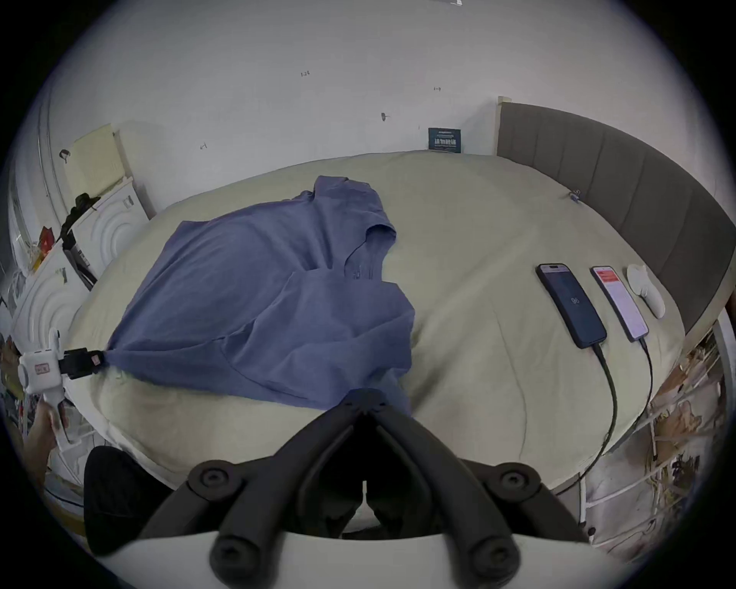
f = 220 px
**Say the depth of the spot at pixel <193, 172>.**
873mm.

**What's the depth of the spot at pixel <311, 364> in this frame?**
193mm.

**At what distance from the camera does the spot at pixel <434, 296> appear?**
260mm.

**How much farther off is the spot at pixel <312, 165> than the spot at pixel <218, 355>?**
617mm.

**distance the spot at pixel <396, 122> and the spot at pixel <312, 165>**
464mm.

**Let me know the depth of the spot at pixel <337, 305>.**
239mm.

**how far away is the spot at pixel <396, 122> from the camera in this shot**
831mm.

